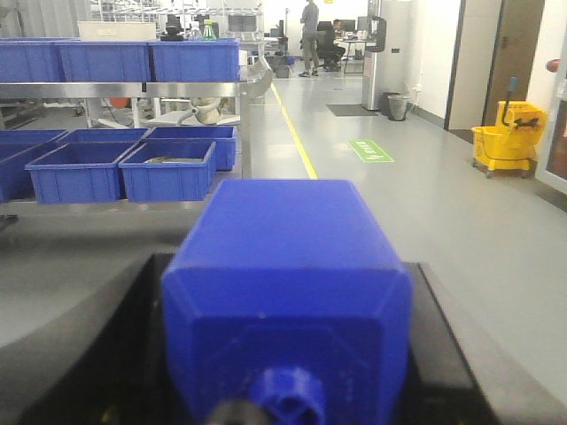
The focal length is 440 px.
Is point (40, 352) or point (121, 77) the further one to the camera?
point (121, 77)

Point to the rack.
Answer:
(134, 90)

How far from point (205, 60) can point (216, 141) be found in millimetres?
394

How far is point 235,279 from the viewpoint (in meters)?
0.075

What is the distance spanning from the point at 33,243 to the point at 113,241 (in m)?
0.402

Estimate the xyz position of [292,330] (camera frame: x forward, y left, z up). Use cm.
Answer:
(7.0, -0.3, -2.2)

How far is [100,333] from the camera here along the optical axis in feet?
0.249

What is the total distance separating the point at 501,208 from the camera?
2.823 metres

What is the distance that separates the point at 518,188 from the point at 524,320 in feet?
5.344

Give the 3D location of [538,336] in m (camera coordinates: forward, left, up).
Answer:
(1.699, -1.022, -0.554)

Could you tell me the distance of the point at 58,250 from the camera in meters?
2.166

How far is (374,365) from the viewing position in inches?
2.77

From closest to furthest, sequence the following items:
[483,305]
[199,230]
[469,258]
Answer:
1. [199,230]
2. [483,305]
3. [469,258]

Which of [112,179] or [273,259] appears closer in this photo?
[273,259]

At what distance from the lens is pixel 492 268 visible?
216.9 cm

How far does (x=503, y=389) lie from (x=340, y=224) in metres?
0.042

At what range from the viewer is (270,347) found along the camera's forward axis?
0.231 feet

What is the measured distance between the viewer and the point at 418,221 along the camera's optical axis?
2.696 m
